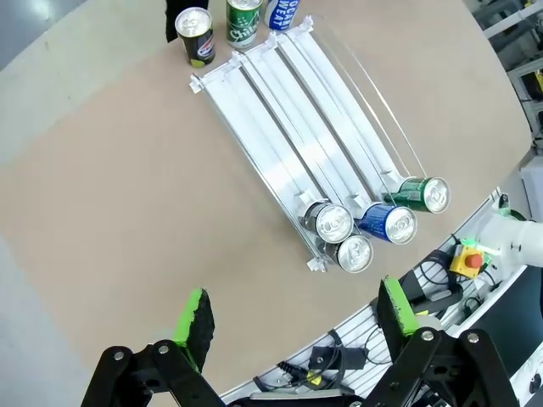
(1) 2.7 cm: is the blue can at (393, 224) wider than that? Answer yes or no.
Solution: Yes
(2) What's the z-distance of the green can at (242, 12) from the camera?
Solution: The camera is 36.7 cm from the green can at (242, 12).
